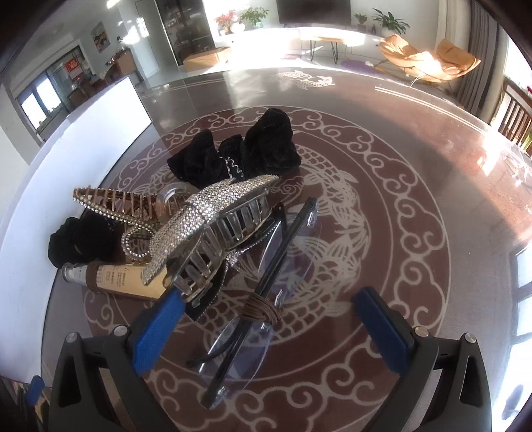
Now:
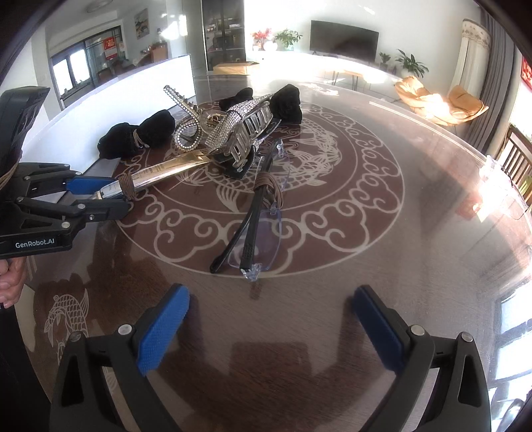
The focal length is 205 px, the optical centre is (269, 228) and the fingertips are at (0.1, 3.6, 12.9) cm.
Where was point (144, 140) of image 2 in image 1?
[84, 251]
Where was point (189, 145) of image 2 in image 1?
[142, 252]
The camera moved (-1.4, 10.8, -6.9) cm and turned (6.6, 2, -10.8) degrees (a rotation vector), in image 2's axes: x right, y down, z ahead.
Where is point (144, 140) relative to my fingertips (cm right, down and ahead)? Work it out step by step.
Match in image 1: (84, 251)
Lens distortion: too large to triangulate
Depth: about 19.8 cm
Right of the camera: about -15.1 cm
Down from the camera: about -10.6 cm
Offset = (right, down, depth) - fingertips = (-15.1, -10.6, 19.8) - (0.1, 3.6, 12.9) = (-15.2, -14.2, 6.9) cm
Would closing now pinch that exact spot? no
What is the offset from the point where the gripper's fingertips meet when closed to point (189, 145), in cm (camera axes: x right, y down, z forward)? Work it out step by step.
Match in image 1: (142, 252)
Lens distortion: too large to triangulate
Depth: about 20.5 cm
Right of the camera: about -9.0 cm
Down from the camera: about -9.3 cm
Offset = (right, down, depth) - fingertips = (-9.0, -9.3, 20.5) - (0.1, 3.6, 12.9) = (-9.1, -12.9, 7.6) cm
Would closing now pinch that exact spot? no
